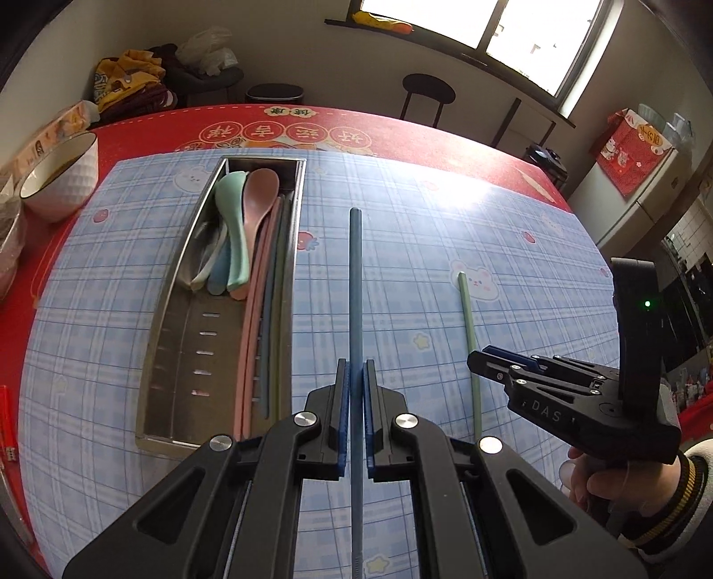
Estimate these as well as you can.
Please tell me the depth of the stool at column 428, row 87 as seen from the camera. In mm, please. 910
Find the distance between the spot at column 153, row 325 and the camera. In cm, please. 14.3
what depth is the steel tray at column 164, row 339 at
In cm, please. 14.9
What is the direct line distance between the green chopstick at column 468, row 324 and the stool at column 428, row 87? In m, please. 1.174
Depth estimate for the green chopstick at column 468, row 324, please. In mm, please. 243
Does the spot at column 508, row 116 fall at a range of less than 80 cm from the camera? No.
